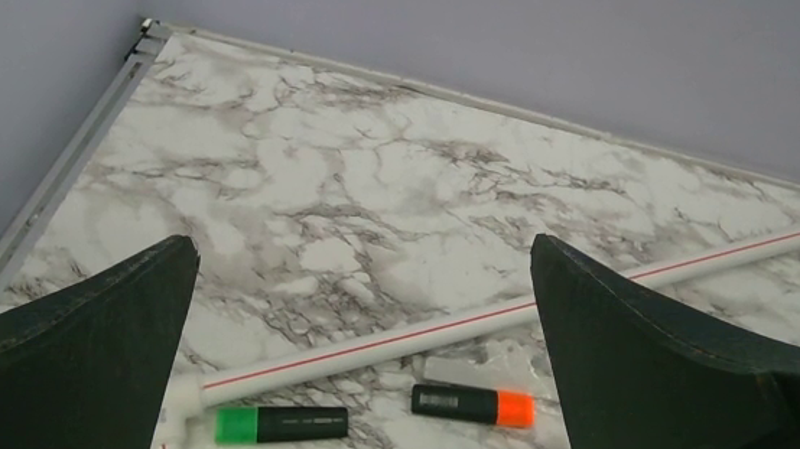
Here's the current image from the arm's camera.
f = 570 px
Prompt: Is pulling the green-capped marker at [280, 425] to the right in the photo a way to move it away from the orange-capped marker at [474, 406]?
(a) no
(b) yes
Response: (a) no

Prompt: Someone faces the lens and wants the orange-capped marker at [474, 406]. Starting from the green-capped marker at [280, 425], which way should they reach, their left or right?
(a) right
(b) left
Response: (b) left

